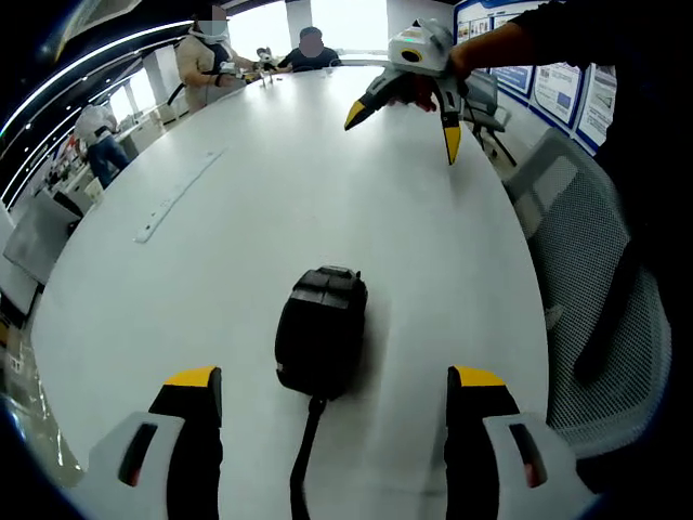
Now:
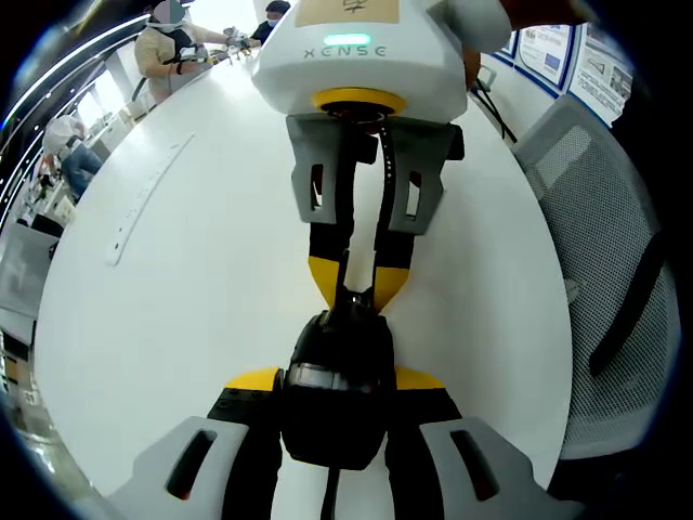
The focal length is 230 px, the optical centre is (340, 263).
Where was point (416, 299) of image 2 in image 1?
[403, 295]
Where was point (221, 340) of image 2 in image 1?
[236, 311]
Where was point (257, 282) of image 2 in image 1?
[275, 268]
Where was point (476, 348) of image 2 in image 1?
[453, 341]
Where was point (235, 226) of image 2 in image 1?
[262, 225]
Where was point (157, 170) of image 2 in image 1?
[193, 170]
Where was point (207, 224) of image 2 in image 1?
[238, 221]
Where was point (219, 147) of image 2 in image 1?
[253, 160]
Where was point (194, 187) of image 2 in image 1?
[228, 190]
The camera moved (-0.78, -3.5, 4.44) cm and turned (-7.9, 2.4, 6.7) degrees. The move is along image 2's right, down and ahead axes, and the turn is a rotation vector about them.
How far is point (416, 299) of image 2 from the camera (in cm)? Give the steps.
Match in image 1: (403, 295)
Lens distortion: small
Corrected for the turn = (403, 295) rotated by (7.9, -2.4, -6.7) degrees = (394, 256)
Disparity in y = 256 - 299 = -43 px
Pixels from centre = 256 - 263 = -7 px
Depth = (focal length × move down - pixels from centre × move ahead) / disparity = (230 × (-3.5) - (-7) × 4.44) / (-43) = (-805 - (-31.08)) / (-43) = -773.92 / (-43) = 18.0 cm
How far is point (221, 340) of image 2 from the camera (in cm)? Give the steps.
Match in image 1: (236, 311)
Lens distortion: too large to triangulate
Estimated depth ≈ 17.2 cm
